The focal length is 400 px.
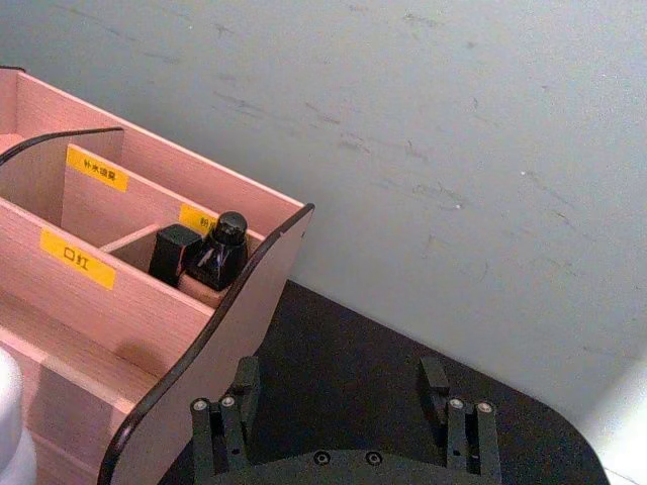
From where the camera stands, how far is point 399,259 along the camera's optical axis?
0.420 metres

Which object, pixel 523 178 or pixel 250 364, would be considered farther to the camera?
pixel 523 178

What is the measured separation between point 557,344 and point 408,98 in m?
0.289

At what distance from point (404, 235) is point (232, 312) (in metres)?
0.244

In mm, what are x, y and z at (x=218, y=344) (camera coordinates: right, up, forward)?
(-55, -54, 213)

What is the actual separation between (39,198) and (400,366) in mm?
332

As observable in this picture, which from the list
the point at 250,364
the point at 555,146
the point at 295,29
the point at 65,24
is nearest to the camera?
the point at 250,364

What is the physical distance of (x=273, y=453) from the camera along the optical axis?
26.5cm

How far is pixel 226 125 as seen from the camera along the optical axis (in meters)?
0.423

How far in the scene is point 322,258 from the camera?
0.447m

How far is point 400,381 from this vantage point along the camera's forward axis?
37.1 cm

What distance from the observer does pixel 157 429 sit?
0.180m

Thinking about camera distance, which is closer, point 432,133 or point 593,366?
point 432,133

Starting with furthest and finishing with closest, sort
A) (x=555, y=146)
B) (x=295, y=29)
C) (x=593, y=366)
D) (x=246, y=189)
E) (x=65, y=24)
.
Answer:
1. (x=65, y=24)
2. (x=593, y=366)
3. (x=295, y=29)
4. (x=555, y=146)
5. (x=246, y=189)

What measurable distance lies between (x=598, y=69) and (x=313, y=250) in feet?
0.996

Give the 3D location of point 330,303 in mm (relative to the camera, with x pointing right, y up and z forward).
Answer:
(10, -67, 442)

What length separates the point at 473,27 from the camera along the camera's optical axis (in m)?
0.330

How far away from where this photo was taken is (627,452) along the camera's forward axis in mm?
424

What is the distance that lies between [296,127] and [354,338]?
22.1cm

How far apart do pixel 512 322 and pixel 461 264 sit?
83 mm

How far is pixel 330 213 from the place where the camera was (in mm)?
425

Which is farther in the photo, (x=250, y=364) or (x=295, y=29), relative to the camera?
(x=295, y=29)

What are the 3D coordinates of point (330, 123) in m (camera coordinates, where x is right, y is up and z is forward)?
(0.009, 0.117, 0.392)
